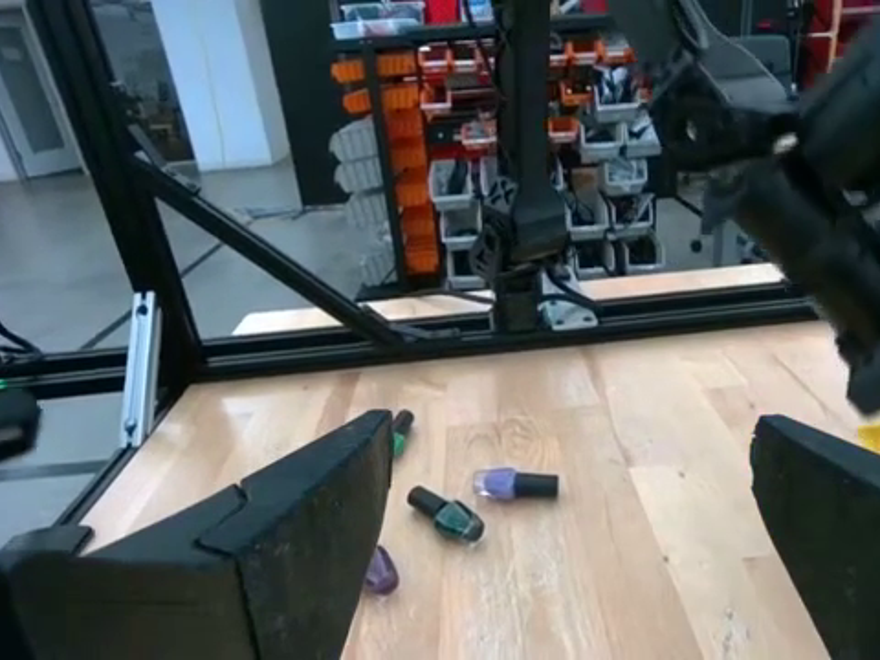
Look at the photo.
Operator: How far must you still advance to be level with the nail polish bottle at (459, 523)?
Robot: about 227 mm
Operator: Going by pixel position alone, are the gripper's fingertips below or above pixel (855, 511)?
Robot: above
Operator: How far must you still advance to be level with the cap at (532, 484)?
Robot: about 263 mm
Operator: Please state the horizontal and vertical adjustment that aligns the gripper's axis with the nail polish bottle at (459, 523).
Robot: 44 mm to the left; 202 mm down
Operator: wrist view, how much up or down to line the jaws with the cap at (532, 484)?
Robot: 197 mm down
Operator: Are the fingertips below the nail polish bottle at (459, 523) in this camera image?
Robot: no
